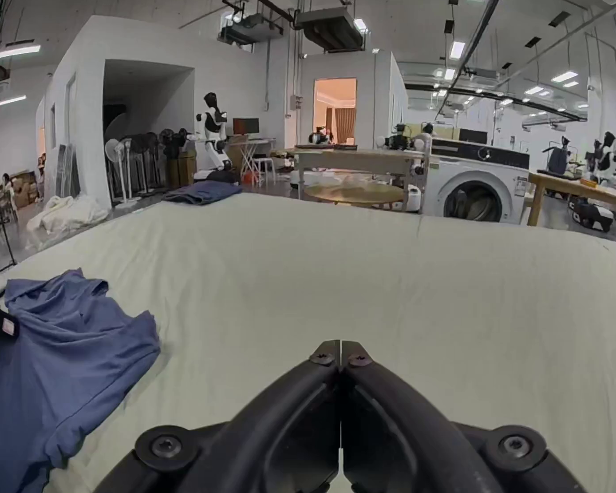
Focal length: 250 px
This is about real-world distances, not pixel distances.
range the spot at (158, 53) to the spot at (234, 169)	2.72 metres
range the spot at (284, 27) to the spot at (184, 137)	3.87 metres
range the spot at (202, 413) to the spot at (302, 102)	7.04 metres
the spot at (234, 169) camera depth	3.90 metres
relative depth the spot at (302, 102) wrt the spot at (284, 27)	1.36 metres
